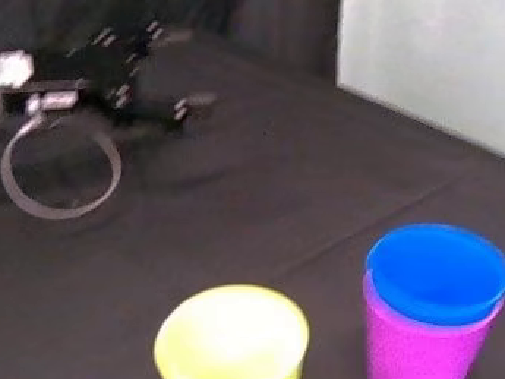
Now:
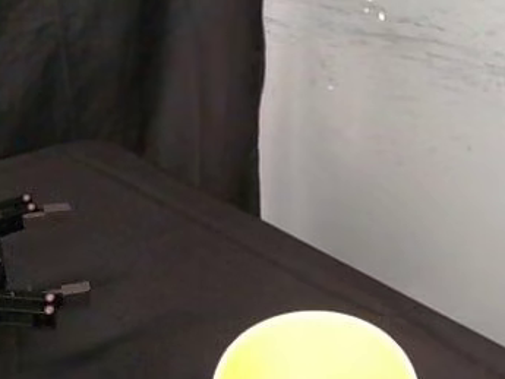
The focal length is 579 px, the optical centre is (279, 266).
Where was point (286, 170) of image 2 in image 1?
[361, 64]
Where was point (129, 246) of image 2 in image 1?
[225, 105]
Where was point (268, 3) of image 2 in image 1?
out of view
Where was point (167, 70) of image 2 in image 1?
out of view
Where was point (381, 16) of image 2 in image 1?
out of view
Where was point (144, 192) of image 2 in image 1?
[233, 65]
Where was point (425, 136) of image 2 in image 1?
out of view
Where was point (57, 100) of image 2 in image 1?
out of view
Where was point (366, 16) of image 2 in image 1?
out of view
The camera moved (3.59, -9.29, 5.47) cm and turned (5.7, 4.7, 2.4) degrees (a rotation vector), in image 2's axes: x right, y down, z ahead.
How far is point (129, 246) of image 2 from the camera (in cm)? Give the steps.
Match in image 1: (225, 105)
Lens distortion: small
Without the rotation = (225, 105) rotated by (-5.7, -4.7, -2.4) degrees = (173, 167)
Parallax in y = 167 - 246 = -79 px
Pixels from centre = 167 - 266 = -99 px
Depth = (focal length · move down - pixels from centre · move ahead) / parallax = (579 · (-9.29) - (-99) · 5.47) / (-79) = (-5378.91 - (-541.53)) / (-79) = -4837.38 / (-79) = 61.2 cm
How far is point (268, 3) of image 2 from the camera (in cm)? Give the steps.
Match in image 1: out of view, so can't triangulate
Estimated depth ≈ 89.9 cm
